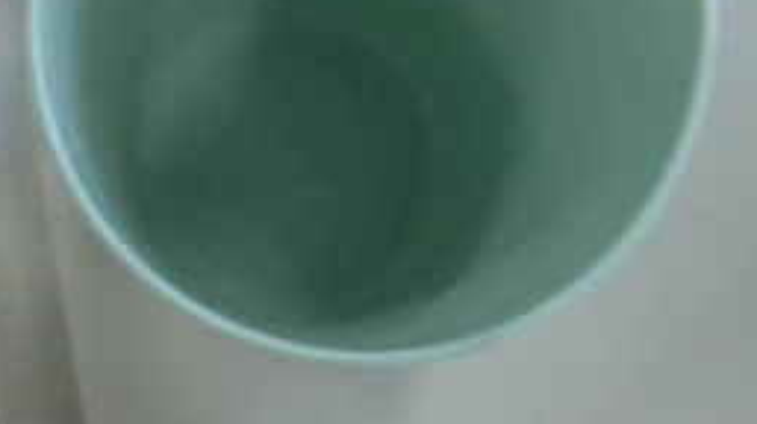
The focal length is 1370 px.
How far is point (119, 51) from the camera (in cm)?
20.4
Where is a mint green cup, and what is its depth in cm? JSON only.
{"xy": [369, 19], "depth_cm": 22.6}
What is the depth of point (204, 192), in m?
0.233
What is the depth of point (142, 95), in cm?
22.7
